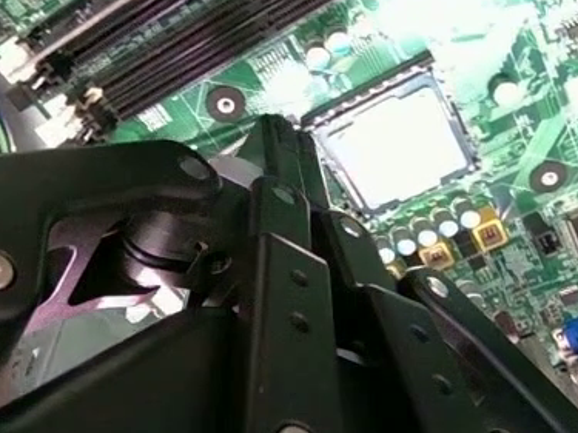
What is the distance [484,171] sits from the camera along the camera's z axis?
201 mm

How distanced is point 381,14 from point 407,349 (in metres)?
0.108

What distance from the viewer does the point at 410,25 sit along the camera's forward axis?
0.171m

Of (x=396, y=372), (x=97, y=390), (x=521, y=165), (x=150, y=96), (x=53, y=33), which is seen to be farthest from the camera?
(x=521, y=165)

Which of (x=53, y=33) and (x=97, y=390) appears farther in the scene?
(x=53, y=33)

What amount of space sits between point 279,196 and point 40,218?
5.0 centimetres

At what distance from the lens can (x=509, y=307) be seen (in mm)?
237

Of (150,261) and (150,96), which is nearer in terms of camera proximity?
(150,261)

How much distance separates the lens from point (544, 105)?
188 millimetres

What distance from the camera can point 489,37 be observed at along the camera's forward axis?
17.5cm

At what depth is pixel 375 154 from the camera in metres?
0.187

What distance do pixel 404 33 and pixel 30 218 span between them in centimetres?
12.5

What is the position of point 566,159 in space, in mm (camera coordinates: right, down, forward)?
(87, -18, 200)

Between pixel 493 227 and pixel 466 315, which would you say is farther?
pixel 493 227

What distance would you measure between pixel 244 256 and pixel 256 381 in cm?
3.1

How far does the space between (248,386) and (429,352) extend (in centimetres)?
3.5

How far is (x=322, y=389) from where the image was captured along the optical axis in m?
0.076

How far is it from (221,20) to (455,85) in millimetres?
71

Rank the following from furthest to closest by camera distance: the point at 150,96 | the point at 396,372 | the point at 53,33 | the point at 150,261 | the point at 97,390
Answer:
1. the point at 150,96
2. the point at 53,33
3. the point at 150,261
4. the point at 396,372
5. the point at 97,390

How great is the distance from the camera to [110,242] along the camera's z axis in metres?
0.109

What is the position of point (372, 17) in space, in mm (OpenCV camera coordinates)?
(23, -55, 169)

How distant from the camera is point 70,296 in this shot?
99 millimetres

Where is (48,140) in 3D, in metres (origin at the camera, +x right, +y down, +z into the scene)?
(-0.078, -0.025, 0.191)
